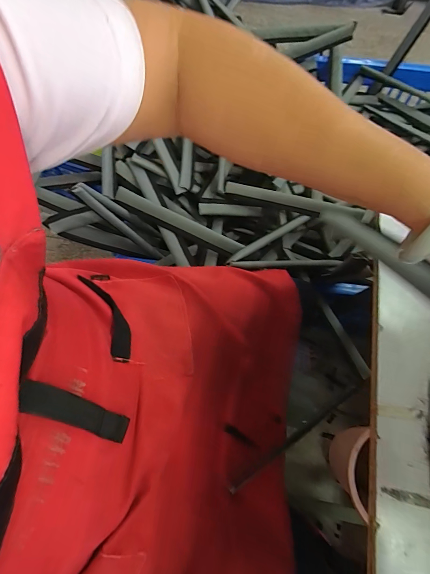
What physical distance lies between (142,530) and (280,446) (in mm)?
237

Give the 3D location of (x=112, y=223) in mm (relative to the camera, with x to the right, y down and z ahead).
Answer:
(-180, -112, 560)

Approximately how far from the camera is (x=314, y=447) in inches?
34.40

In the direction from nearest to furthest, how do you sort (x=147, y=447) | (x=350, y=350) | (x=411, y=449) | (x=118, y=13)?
(x=118, y=13) < (x=411, y=449) < (x=147, y=447) < (x=350, y=350)

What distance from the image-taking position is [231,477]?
17.54 inches

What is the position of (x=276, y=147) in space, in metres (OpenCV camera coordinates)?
(0.045, -0.103, 0.234)

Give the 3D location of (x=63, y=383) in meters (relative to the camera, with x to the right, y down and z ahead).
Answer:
(-0.134, 0.086, 0.281)

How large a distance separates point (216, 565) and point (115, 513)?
6.73 inches

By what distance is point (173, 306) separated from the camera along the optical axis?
0.440 m

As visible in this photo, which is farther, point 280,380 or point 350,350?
point 350,350

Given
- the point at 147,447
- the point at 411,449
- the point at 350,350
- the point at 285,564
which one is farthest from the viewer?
the point at 350,350

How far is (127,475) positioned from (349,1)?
1995mm

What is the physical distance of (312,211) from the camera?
633 millimetres

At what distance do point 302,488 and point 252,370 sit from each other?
59.3 centimetres

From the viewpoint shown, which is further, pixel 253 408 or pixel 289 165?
pixel 253 408

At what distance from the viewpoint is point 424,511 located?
26.7cm

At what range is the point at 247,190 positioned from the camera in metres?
0.636

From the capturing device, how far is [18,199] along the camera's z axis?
204mm

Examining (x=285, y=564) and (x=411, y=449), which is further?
(x=285, y=564)

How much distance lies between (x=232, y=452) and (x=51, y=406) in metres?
0.295

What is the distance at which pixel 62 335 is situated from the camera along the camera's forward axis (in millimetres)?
301

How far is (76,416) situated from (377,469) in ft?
0.872

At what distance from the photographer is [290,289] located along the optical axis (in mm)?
495
